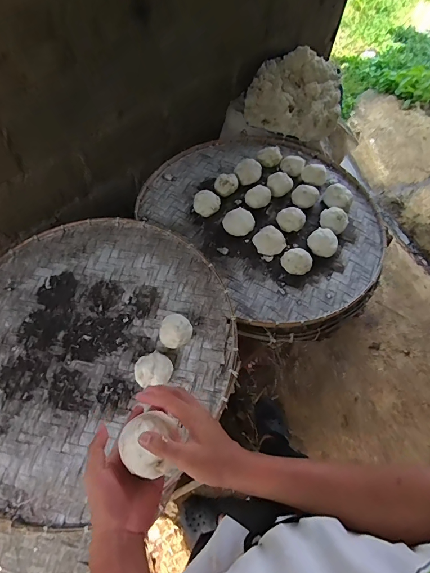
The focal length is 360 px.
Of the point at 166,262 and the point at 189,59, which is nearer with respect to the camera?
the point at 166,262

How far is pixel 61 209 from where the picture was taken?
1.083 meters

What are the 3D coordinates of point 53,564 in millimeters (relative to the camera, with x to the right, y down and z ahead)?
(-313, 539, 688)

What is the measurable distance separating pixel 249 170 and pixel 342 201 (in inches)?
11.52

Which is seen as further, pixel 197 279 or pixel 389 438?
pixel 389 438

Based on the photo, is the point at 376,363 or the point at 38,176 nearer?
the point at 38,176

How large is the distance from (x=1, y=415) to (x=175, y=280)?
480 mm

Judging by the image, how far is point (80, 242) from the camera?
97.1cm

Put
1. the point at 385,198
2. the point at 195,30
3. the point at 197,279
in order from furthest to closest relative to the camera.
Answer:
the point at 385,198
the point at 195,30
the point at 197,279

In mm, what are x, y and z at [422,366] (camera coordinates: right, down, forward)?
(882, 341, 1506)

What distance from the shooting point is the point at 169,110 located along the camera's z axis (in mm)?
1136

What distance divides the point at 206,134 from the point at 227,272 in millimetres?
643

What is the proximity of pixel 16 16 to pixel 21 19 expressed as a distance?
0.034 ft

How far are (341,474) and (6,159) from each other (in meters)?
0.947

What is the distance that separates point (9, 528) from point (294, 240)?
0.917 m

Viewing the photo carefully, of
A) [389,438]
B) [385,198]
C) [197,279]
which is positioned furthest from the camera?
[385,198]

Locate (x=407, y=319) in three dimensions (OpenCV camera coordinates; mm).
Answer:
(892, 153, 1643)

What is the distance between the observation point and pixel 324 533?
1.054ft

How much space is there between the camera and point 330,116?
47.27 inches

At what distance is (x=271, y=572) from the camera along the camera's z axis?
30.6 cm

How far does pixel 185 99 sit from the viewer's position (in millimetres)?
1156

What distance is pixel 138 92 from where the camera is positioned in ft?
3.339

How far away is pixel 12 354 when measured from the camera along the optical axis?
816mm
